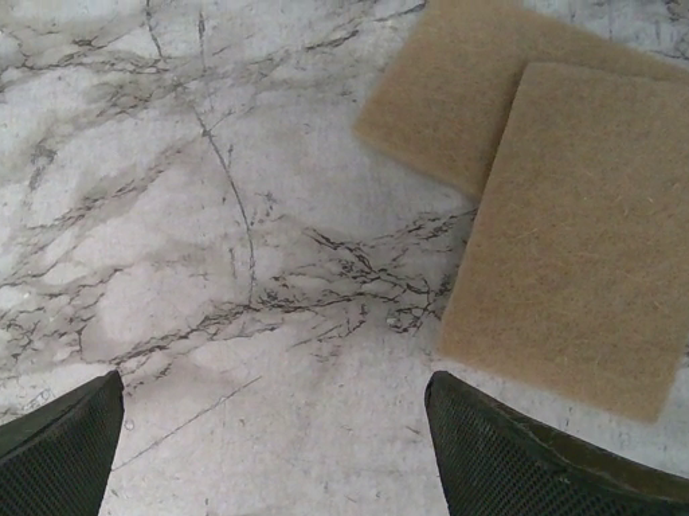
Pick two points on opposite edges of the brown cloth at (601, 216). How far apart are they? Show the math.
Real span ≈ 14.7 cm
Edges: (546, 387), (646, 79)
Span in the image = √((646 - 546)² + (387 - 79)²) = 324 px
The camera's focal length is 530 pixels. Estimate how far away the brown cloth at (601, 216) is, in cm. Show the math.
Distance = focal length × real span / span in the image = 530 × 14.7 / 324 = 24.0 cm
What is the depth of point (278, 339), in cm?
27.1
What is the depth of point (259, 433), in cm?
26.4
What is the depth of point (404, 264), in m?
0.27
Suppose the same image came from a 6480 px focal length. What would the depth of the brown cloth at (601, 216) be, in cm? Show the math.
Distance = focal length × real span / span in the image = 6480 × 14.7 / 324 = 294.0 cm
